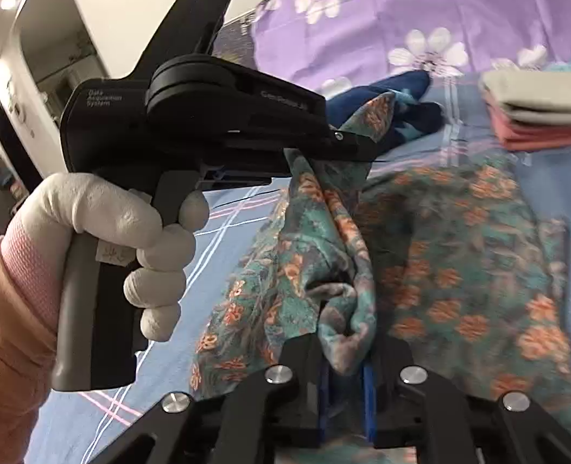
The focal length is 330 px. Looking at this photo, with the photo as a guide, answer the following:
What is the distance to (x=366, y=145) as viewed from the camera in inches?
8.66

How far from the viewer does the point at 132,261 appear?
5.77 inches

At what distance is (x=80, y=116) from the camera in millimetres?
117

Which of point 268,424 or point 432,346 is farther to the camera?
point 432,346

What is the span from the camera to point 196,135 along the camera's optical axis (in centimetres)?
14.8

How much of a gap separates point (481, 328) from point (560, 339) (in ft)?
0.164

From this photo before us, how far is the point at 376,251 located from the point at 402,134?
22.8 centimetres

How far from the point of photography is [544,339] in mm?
129

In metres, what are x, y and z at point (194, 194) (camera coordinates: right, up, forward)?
(-0.047, 0.019, 0.166)

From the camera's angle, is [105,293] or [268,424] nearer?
[268,424]

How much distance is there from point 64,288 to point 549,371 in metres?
0.239

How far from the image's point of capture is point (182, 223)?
162 mm

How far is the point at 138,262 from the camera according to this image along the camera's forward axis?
148 millimetres

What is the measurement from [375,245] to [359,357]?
19.6 centimetres

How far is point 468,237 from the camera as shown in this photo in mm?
220

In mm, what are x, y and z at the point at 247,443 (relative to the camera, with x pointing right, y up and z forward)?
(-9, -42, 58)

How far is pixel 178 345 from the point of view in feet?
0.987

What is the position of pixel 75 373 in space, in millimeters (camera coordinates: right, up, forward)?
(-104, -66, 126)

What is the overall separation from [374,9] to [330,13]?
15.3 centimetres

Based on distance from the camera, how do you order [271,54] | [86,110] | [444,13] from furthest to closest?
[271,54]
[444,13]
[86,110]

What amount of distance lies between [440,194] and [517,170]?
0.269 ft

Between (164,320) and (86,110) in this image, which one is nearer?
(86,110)

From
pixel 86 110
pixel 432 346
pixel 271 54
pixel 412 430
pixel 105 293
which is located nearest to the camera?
pixel 412 430
